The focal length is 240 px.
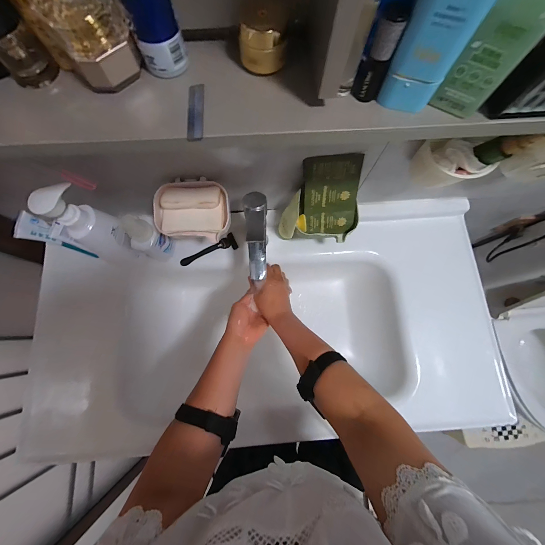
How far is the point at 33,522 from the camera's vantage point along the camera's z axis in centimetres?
54.3

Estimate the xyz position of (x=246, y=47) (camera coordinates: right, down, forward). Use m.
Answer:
(-0.022, -0.190, 0.204)

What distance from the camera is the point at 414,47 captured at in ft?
0.557

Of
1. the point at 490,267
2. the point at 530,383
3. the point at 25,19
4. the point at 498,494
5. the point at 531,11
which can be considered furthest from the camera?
the point at 498,494

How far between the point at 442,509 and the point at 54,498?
84.9 cm

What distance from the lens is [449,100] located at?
7.97 inches

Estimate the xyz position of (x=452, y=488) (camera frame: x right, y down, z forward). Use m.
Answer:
(0.148, 0.178, 0.199)

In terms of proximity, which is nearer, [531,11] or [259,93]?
[531,11]

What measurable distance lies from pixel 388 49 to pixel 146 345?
0.667 m

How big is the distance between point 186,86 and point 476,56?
0.737 feet

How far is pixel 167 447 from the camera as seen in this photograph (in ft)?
1.062

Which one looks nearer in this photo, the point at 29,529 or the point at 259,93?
the point at 259,93

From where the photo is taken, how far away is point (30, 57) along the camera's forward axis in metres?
0.202

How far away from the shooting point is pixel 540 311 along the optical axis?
99.5 cm

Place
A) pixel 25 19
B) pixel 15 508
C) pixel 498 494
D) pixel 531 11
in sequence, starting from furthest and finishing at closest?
1. pixel 498 494
2. pixel 15 508
3. pixel 25 19
4. pixel 531 11

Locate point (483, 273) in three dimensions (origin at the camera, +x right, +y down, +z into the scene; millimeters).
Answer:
(785, 4, 902)

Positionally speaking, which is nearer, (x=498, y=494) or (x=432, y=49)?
(x=432, y=49)

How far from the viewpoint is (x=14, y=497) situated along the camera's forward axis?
49.4cm

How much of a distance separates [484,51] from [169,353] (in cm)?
70.9

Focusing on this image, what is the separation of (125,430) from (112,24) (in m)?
0.674

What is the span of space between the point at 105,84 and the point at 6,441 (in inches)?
25.83

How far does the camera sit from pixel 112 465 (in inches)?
29.80

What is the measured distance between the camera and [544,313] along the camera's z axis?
3.232 feet
